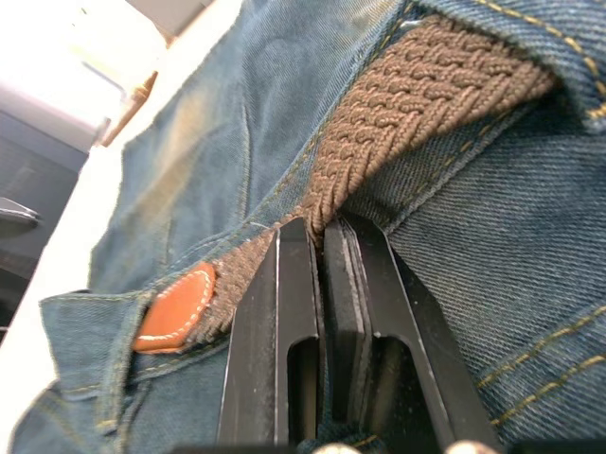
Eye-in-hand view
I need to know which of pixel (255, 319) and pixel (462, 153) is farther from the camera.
Looking at pixel (255, 319) and pixel (462, 153), the one further back is pixel (462, 153).
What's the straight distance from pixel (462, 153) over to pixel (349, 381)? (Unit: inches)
Taking depth into account, pixel (462, 153) and pixel (349, 381) are 2.2 inches apart.
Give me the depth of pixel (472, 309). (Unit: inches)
The camera is separated from pixel (472, 309) by 3.1 inches.
